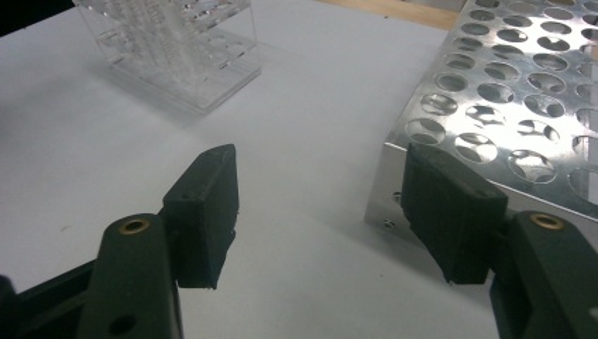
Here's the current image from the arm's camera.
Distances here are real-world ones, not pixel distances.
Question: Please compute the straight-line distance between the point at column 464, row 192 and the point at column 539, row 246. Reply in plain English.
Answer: As the crow flies, the point at column 464, row 192 to the point at column 539, row 246 is 0.7 in.

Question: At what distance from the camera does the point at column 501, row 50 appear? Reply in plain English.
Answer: The point at column 501, row 50 is at a depth of 7.6 in.

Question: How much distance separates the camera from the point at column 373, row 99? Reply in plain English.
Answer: The point at column 373, row 99 is at a depth of 11.1 in.

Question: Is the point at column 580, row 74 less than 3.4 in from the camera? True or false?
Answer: false

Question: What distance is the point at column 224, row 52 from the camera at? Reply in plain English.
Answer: The picture puts the point at column 224, row 52 at a depth of 11.2 in.

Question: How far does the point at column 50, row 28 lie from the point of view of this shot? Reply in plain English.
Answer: The picture puts the point at column 50, row 28 at a depth of 15.7 in.

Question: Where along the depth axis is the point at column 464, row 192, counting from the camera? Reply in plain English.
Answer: The range from the camera to the point at column 464, row 192 is 2.9 in.

